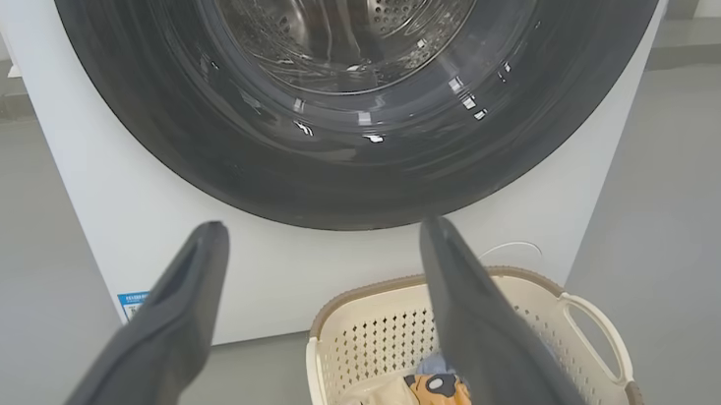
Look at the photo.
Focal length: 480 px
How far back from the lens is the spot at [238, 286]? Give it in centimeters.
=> 54.4 cm from the camera.
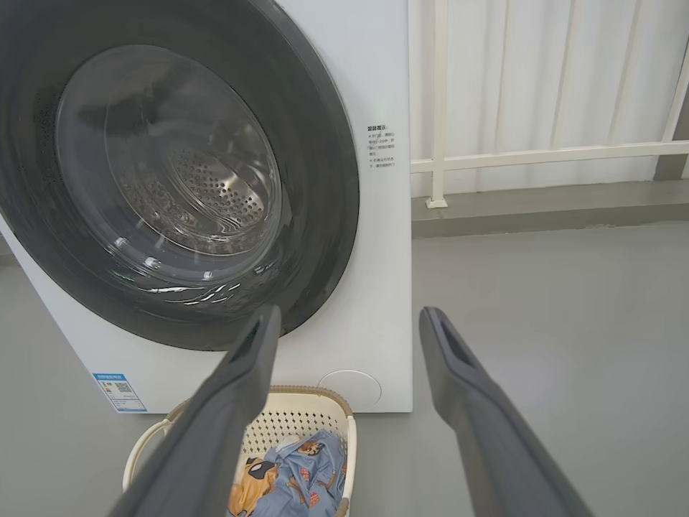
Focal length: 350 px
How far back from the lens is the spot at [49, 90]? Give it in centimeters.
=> 37.2 cm from the camera.
